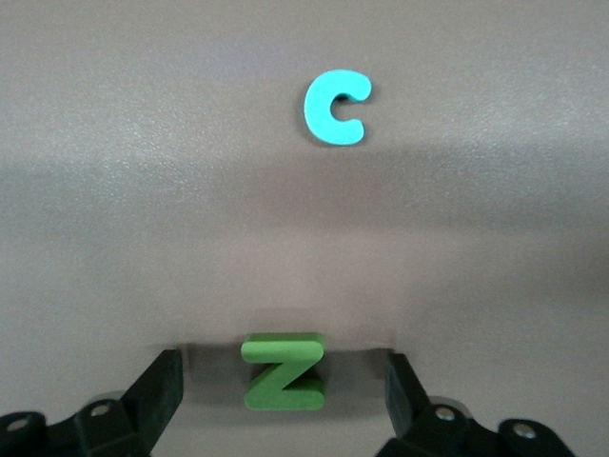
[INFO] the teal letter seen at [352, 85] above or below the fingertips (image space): above
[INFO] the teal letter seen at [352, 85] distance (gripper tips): 12 cm
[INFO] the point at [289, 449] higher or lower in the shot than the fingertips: lower
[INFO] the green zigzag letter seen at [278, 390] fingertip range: 2 cm
